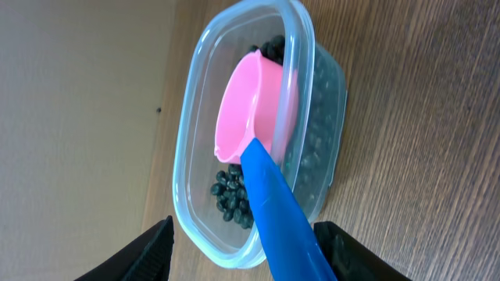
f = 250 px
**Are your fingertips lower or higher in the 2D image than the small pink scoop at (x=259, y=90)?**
lower

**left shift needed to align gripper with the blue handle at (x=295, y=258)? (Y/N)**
N

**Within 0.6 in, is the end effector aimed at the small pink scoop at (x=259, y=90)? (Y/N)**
N

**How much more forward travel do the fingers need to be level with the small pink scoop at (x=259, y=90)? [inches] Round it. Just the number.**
3

